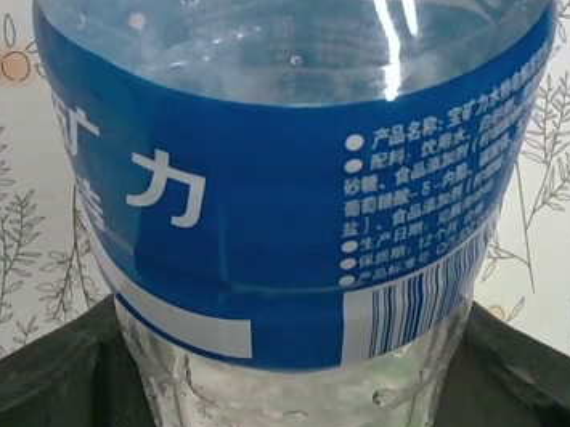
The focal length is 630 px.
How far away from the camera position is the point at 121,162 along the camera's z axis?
0.217 ft

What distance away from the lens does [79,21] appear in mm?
70

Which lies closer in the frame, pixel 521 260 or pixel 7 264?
pixel 7 264

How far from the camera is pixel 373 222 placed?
0.212 ft

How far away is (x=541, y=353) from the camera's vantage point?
0.093m

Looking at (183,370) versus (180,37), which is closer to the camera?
(180,37)

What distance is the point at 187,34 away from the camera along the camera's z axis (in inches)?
2.62

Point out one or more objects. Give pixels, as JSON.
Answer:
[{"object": "blue-labelled clear plastic bottle", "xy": [296, 190]}]

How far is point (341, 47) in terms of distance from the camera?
0.208 feet

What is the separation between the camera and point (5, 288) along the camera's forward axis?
21.9 centimetres

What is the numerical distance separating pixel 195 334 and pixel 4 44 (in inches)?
6.51

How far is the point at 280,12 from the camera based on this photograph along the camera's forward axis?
0.065m

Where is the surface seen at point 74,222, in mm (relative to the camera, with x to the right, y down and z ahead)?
(-73, 3, 218)

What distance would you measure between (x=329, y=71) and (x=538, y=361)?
0.054 meters

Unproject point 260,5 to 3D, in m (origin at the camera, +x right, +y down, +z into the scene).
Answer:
(-0.003, -0.022, 0.066)

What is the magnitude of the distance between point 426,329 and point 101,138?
0.049 meters

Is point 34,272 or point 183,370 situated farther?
point 34,272

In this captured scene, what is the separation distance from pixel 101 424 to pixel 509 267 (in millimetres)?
188
